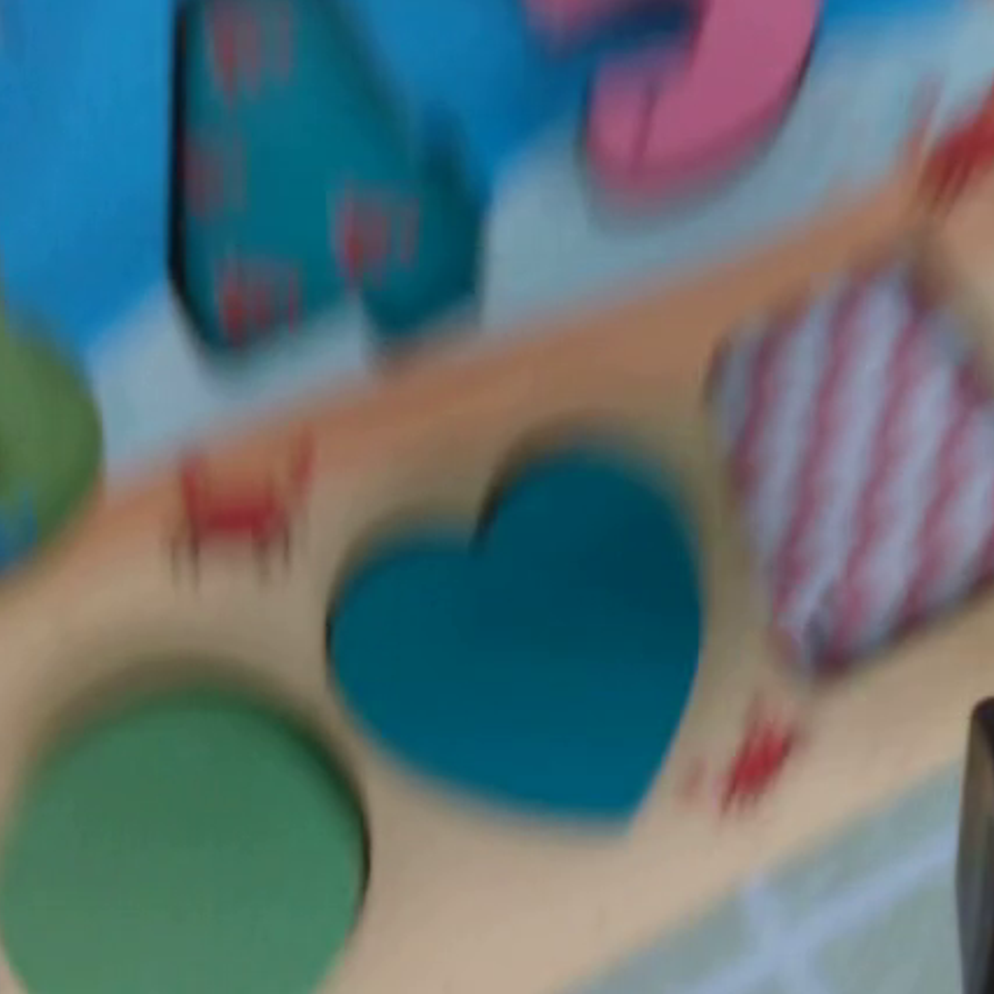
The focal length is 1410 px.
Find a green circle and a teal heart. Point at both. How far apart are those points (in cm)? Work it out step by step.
Green circle: at (175, 846), depth ~ 15.4 cm
Teal heart: at (524, 636), depth ~ 15.9 cm
Difference in the image plane ~ 4.3 cm
Depth difference = 15.9 - 15.4 = 0.5 cm
Total distance = sqrt(difference in the image plane**2 + depth difference**2) = sqrt(4.3**2 + 0.5**2) = 4.3 cm
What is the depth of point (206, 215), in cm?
15.6
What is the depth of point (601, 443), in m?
0.17
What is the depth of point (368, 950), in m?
0.16
